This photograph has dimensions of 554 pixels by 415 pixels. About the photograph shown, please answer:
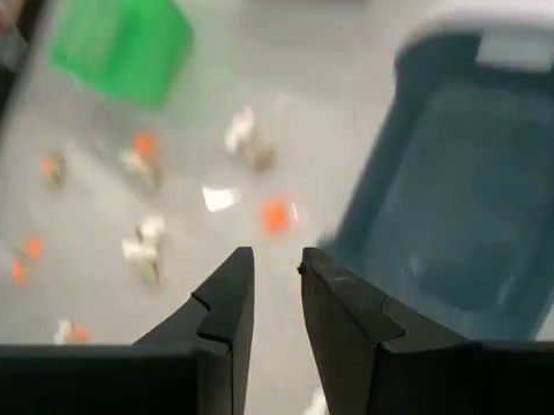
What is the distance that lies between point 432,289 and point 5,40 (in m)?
0.653

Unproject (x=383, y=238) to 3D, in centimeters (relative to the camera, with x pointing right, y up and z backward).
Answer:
(6.9, -2.0, -25.2)

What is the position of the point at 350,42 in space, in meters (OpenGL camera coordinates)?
(0.055, 0.125, -0.286)

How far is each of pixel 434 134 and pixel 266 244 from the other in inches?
5.58

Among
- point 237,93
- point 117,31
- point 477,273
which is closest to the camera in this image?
point 477,273

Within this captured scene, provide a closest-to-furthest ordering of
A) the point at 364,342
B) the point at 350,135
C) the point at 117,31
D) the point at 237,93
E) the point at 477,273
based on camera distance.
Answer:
the point at 364,342, the point at 477,273, the point at 350,135, the point at 237,93, the point at 117,31

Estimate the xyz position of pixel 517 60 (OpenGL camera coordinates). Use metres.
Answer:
(0.119, 0.073, -0.194)

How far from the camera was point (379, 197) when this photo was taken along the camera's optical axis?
24.8cm

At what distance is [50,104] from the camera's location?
490 millimetres

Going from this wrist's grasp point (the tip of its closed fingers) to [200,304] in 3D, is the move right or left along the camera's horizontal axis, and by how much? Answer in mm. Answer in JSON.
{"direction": "left", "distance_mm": 17}

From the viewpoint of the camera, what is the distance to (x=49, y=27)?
52.9cm

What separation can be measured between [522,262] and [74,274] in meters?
0.413

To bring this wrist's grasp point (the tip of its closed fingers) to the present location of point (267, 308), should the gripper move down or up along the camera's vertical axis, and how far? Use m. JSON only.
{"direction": "down", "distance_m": 0.059}

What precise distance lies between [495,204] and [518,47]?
0.084 meters

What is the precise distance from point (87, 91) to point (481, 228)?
44.8 centimetres

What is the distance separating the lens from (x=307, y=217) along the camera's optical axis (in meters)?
0.282

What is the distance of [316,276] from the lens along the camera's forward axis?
0.090 metres

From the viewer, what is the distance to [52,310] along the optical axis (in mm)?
417

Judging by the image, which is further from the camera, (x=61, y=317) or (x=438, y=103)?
(x=61, y=317)

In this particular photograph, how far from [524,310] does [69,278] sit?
1.375 ft

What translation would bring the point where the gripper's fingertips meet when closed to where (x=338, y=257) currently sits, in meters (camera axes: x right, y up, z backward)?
(0.035, -0.013, -0.126)

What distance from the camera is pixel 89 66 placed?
16.54 inches

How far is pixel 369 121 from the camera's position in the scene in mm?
270

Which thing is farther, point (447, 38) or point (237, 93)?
point (237, 93)

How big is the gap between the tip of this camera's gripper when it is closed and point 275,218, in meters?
0.186

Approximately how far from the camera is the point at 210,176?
33.2 centimetres
